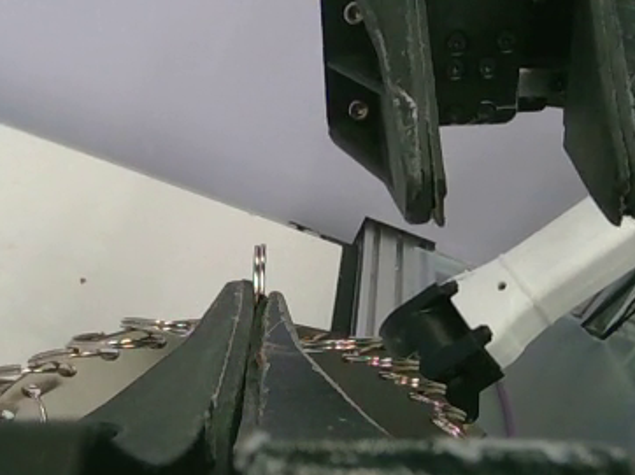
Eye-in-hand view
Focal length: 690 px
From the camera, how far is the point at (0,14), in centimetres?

74.2 centimetres.

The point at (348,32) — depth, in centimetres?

19.0 centimetres.

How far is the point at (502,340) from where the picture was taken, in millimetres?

506 millimetres.

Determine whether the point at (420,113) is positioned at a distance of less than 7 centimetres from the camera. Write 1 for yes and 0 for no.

0

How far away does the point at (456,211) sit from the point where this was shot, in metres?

0.837 metres.

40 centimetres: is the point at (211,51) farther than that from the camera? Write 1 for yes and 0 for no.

1

